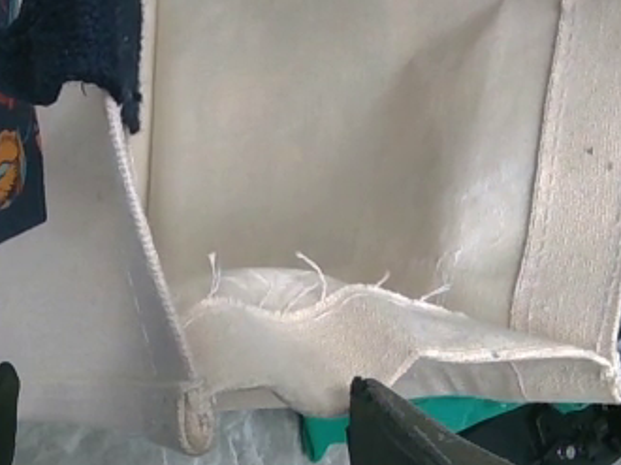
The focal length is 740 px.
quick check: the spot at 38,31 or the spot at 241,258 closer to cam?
spot at 38,31
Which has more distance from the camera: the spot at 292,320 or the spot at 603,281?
spot at 603,281
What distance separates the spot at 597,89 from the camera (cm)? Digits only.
25.2
